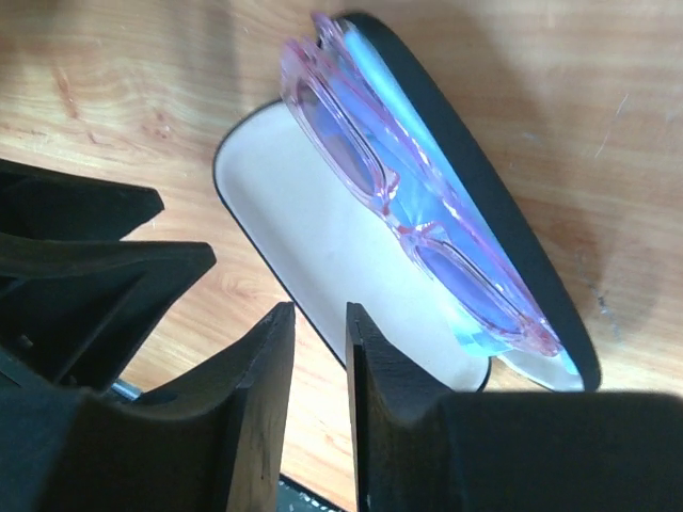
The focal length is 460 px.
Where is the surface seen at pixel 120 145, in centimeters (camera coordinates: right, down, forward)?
(-14.5, -7.2, 29.7)

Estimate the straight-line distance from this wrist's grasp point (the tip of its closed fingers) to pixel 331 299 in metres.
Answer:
0.066

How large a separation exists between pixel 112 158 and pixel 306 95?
0.633 ft

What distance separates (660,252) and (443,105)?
9.5 centimetres

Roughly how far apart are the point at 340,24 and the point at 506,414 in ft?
0.451

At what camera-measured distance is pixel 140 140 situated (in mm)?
284

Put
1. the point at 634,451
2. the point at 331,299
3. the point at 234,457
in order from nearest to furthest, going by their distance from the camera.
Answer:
the point at 634,451, the point at 234,457, the point at 331,299

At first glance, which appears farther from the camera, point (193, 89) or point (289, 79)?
point (193, 89)

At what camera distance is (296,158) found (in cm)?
21.0

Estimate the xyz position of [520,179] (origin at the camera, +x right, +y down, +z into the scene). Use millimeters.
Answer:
(69, -29, 176)

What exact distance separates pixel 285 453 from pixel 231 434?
31.5cm

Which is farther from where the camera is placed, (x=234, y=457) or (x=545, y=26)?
(x=545, y=26)

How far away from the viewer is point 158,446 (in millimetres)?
46

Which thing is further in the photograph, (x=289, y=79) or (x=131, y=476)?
(x=289, y=79)

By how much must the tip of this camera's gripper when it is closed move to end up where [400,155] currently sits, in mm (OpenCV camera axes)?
(27, -53, 6)

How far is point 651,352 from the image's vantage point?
17.8 centimetres

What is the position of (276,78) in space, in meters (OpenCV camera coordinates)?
(-0.030, -0.083, 0.212)

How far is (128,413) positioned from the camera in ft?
0.130

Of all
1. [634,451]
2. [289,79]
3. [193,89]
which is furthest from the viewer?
[193,89]

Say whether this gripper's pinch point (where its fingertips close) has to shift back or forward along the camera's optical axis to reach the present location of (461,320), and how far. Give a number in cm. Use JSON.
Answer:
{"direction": "forward", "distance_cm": 4.9}

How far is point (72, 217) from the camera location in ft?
0.630

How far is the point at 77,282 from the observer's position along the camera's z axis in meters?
0.149

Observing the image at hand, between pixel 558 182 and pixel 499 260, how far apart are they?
47 mm

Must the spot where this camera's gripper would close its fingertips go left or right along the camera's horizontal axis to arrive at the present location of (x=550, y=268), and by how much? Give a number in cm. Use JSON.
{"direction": "right", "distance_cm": 7.4}

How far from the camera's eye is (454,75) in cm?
17.2

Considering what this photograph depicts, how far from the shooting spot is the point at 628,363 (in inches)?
7.30

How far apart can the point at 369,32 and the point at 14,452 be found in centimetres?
13.7
